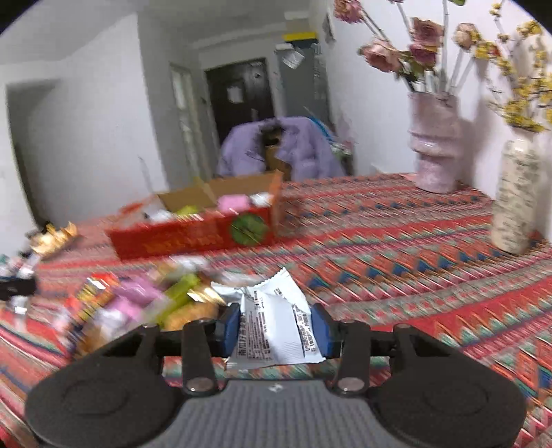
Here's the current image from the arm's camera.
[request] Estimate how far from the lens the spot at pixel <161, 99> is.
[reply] about 2.53 m
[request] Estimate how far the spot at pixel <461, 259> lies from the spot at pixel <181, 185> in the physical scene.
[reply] about 3.34 m
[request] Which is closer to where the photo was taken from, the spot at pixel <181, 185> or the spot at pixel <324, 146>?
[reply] the spot at pixel <324, 146>
